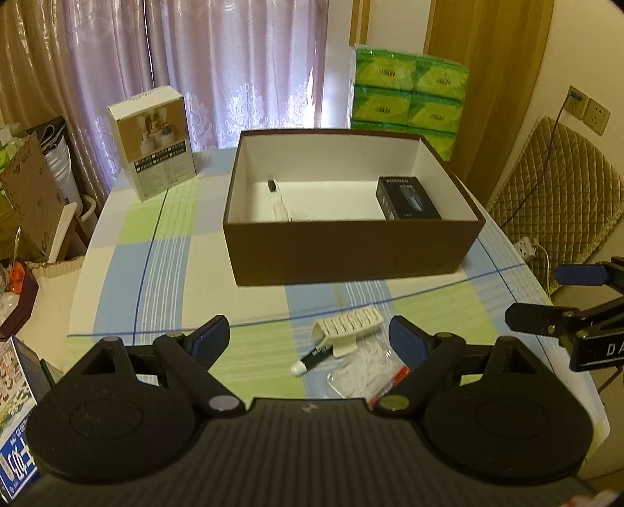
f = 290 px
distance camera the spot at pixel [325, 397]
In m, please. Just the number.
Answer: 0.301
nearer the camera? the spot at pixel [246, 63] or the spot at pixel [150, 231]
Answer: spot at pixel [150, 231]
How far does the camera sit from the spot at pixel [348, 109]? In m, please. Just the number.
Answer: 0.600
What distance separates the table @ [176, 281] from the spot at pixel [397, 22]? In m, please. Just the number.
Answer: 0.836
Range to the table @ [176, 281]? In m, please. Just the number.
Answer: 0.393
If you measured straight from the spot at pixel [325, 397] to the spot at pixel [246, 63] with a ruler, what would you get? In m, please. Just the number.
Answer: 1.385
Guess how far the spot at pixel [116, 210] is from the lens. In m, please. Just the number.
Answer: 0.484
